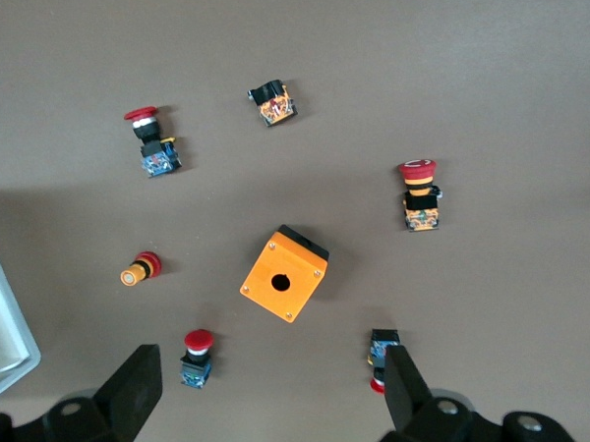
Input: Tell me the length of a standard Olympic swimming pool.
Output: 50 metres
Input: what is distance of pixel (x=56, y=351) to the camera
Measure in inches. Leave out the unit.
Output: 23.9
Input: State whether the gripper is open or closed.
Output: Open
Input: Quick check: how far is the orange box seen at (x=284, y=273) from pixel (x=71, y=29) in inches? Leave out the unit.
Output: 15.1
Input: Let me check the distance from pixel (x=228, y=10) to pixel (x=38, y=39). Measure in inches. Leave out the unit.
Output: 9.6
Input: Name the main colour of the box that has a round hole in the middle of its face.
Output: The box is mainly orange-yellow.
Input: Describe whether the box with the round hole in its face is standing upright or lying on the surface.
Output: It is lying on the surface with its holed face turned up towards the camera.
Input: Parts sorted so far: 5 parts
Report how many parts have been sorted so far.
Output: 5 parts
Input: At what distance from the camera does the orange box seen at (x=284, y=273) appear in inches? Leave out the unit.
Output: 16.7
